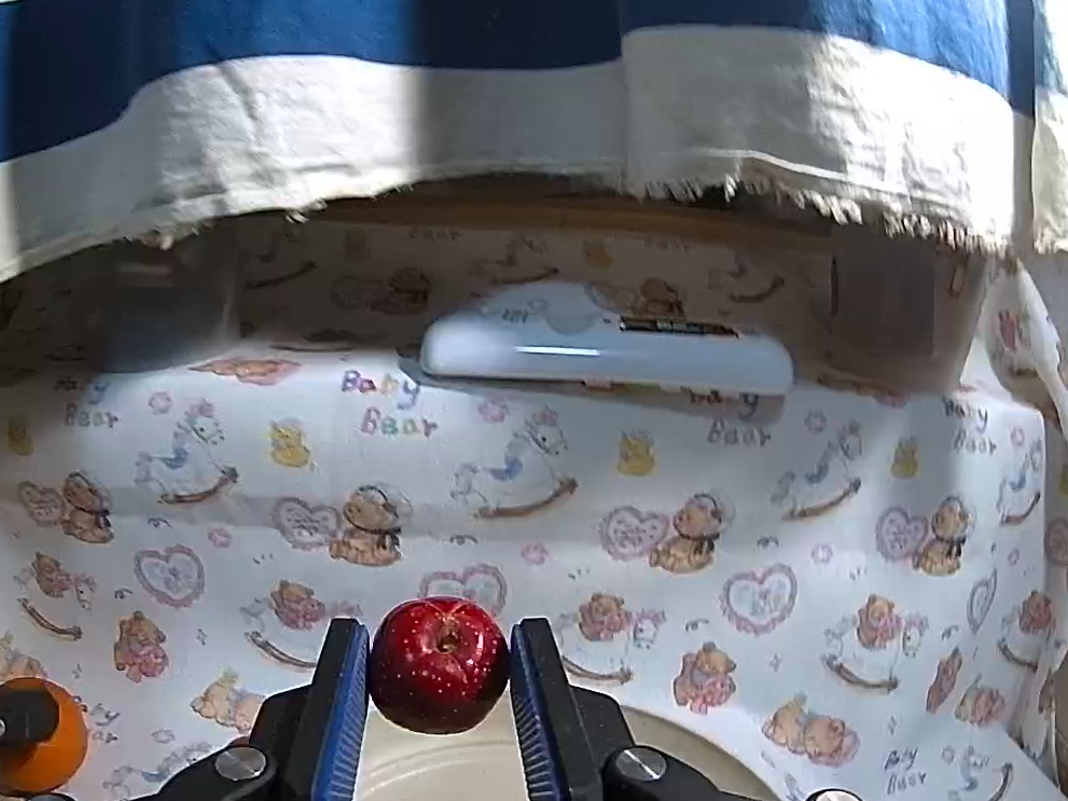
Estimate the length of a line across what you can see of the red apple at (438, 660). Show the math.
Actual size ≈ 2.6 cm
Edges: (438, 597), (438, 732)
Size in the image = 732 - 597 = 135 px
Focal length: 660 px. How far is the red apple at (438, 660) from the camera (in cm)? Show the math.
Depth = focal length × actual size / size in the image = 660 × 2.6 / 135 = 12.7 cm
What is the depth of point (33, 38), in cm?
17.1
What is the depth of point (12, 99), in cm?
17.6
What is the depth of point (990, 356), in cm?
27.5
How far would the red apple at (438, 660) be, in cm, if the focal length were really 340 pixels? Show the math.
Depth = focal length × actual size / size in the image = 340 × 2.6 / 135 = 6.5 cm
